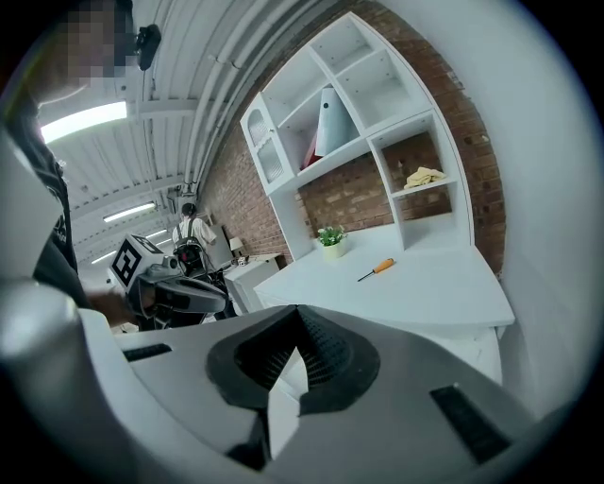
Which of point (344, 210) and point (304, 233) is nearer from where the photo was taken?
point (344, 210)

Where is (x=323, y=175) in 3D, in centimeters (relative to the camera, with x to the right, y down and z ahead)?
(17.9, -45.3, 98.5)

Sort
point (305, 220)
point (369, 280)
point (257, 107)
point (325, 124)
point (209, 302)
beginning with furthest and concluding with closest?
point (305, 220) > point (257, 107) > point (325, 124) > point (369, 280) > point (209, 302)

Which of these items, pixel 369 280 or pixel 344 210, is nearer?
pixel 369 280

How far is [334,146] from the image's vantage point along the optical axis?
624mm

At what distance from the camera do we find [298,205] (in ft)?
4.078

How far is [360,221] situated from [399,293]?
0.653 meters

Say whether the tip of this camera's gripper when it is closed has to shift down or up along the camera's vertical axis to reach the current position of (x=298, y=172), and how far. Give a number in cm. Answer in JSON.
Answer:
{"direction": "up", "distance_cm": 42.5}

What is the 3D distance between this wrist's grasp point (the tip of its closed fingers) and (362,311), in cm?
34.2

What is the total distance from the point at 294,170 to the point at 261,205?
93.4 cm

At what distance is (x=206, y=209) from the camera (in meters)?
3.158

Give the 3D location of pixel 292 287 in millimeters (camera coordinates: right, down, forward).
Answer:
(-32, 241, 657)

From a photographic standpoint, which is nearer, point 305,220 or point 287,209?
point 287,209

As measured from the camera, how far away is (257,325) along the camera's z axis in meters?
0.071

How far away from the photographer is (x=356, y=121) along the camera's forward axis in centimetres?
46.8

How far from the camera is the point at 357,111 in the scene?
451 mm

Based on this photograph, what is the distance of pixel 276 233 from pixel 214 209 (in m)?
1.972

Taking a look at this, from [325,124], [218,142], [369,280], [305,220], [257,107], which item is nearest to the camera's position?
[369,280]

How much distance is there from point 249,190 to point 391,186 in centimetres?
155.7

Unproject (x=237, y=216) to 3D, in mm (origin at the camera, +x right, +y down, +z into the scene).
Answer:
(-959, -319, 2115)

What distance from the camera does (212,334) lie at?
2.19 inches

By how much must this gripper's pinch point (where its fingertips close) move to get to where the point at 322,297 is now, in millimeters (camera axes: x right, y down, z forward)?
(93, 167, 389)

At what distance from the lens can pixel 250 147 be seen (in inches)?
35.99

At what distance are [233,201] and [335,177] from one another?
65.91 inches

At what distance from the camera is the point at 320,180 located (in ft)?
3.324

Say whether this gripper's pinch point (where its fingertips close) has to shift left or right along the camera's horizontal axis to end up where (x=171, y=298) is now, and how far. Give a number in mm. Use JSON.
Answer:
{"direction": "left", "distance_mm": 162}

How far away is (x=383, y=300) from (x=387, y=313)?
5.3cm
